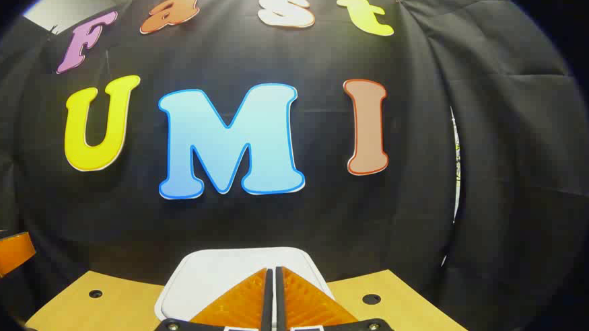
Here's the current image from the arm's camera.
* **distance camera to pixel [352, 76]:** 0.558 m.
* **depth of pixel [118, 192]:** 0.422 m.
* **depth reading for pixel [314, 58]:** 0.541 m.
